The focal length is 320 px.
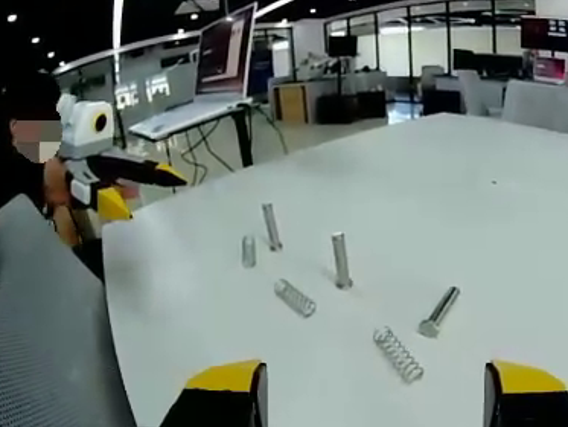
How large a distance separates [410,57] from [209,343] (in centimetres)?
574.0

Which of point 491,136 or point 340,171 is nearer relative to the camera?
point 340,171

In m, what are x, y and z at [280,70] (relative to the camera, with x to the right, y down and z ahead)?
(-0.159, -2.548, 5.448)

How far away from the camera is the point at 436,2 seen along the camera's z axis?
418.0cm

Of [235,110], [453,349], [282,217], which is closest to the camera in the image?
[453,349]

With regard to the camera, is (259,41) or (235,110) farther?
(259,41)

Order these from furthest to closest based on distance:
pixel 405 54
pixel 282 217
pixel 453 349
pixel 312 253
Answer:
1. pixel 405 54
2. pixel 282 217
3. pixel 312 253
4. pixel 453 349

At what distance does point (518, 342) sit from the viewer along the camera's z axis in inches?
7.61

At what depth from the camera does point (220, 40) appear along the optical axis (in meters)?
0.826

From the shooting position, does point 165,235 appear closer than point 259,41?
Yes

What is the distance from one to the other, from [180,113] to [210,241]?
51.9 centimetres

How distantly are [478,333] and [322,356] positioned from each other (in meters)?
0.133

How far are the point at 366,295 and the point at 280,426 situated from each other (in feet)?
0.507

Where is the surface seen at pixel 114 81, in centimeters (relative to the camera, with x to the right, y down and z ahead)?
(-328.8, -238.4, 507.4)

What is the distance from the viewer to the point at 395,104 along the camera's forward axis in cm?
473.3

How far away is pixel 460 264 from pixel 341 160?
17.80 inches

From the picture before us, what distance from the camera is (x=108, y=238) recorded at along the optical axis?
0.564 metres

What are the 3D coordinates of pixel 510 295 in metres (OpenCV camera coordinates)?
(0.210, 0.078, 0.243)

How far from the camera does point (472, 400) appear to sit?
0.166 metres

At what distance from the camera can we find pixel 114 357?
309 millimetres

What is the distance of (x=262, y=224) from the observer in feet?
1.583

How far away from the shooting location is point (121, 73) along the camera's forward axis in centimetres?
509.1

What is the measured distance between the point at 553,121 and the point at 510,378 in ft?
3.807
